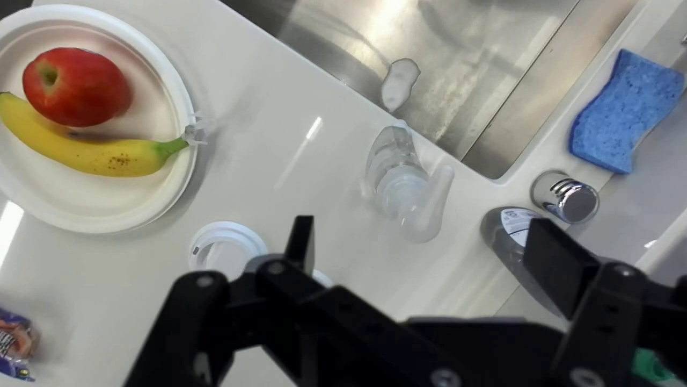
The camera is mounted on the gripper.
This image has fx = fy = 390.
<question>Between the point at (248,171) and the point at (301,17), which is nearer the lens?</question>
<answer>the point at (248,171)</answer>
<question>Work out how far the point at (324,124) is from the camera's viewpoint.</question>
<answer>41 centimeters</answer>
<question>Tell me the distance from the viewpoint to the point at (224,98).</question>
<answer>40 centimeters</answer>
